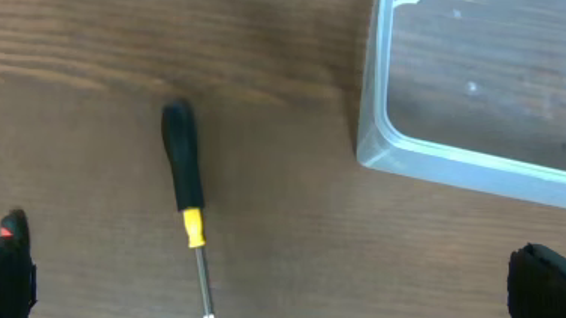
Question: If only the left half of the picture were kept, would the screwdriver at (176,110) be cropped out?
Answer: No.

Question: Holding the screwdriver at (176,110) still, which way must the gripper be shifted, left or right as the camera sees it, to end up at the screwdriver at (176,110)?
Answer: Left.

